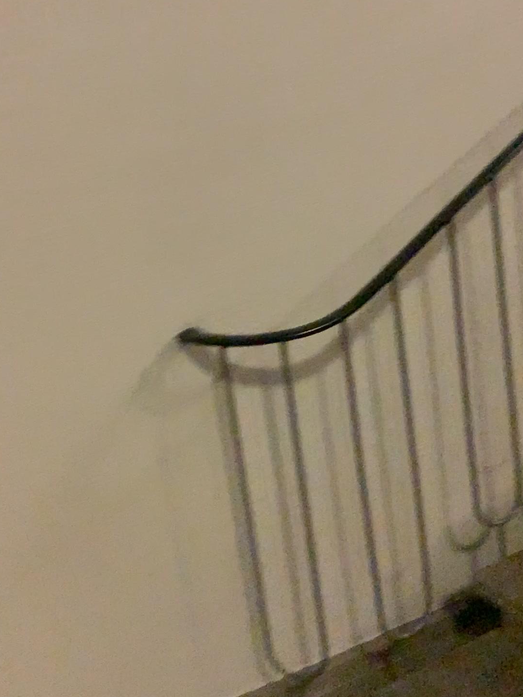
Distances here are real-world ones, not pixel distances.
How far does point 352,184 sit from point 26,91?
30.7 inches

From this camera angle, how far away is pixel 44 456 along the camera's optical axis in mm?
1701

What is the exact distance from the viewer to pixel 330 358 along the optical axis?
193 cm

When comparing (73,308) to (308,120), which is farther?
(308,120)

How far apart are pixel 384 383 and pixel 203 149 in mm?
764

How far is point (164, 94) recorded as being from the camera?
165 centimetres

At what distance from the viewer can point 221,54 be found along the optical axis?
1.69 meters

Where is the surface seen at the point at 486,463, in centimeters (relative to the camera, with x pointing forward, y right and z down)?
(220, 64, 33)

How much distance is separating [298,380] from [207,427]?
0.25m

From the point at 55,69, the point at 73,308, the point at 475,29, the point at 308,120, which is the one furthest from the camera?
the point at 475,29

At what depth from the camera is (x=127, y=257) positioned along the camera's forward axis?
169cm

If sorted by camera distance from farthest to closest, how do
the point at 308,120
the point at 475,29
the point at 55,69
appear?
1. the point at 475,29
2. the point at 308,120
3. the point at 55,69

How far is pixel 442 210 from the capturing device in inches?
78.0

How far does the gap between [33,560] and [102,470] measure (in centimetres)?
24

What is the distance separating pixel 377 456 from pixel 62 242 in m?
0.98

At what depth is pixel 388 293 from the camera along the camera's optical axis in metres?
1.96

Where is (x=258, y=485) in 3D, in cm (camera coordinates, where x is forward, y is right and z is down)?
(192, -1, 34)

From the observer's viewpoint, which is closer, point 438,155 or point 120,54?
point 120,54

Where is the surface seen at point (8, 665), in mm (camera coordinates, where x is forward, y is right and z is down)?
(1765, -562, 705)

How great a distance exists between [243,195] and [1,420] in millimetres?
725

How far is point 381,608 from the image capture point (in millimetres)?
2042

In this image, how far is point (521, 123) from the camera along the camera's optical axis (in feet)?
6.68

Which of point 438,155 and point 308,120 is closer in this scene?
point 308,120
